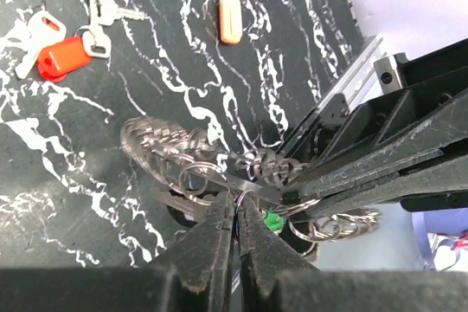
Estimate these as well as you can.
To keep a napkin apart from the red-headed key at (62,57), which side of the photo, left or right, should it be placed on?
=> Right.
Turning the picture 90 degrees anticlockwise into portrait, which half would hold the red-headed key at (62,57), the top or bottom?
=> Bottom.
